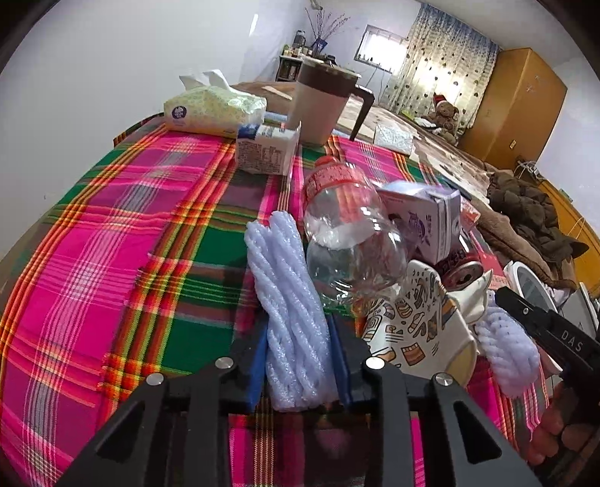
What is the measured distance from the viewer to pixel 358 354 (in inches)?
3.23

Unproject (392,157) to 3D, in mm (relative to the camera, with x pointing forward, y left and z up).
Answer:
(400, -174, 164)

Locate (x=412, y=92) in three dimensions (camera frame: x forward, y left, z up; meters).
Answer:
(1.958, -1.212, 1.667)

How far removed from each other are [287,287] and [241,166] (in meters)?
0.161

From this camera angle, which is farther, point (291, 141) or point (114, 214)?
point (291, 141)

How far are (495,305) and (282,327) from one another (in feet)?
0.598

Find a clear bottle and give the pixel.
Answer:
(347, 225)

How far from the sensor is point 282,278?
0.118 metres

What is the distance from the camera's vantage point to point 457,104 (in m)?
1.796

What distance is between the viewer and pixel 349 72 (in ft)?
0.921

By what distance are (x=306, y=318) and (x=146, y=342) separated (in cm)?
8.7

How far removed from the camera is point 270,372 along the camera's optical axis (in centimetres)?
9.4

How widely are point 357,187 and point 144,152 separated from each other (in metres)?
0.247

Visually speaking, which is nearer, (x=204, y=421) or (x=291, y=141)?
(x=204, y=421)

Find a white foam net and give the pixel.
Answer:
(290, 301)

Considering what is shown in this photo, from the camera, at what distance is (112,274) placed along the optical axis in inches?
4.54

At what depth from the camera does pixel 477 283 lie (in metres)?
0.136

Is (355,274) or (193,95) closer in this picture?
(355,274)

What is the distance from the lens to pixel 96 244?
0.125 metres
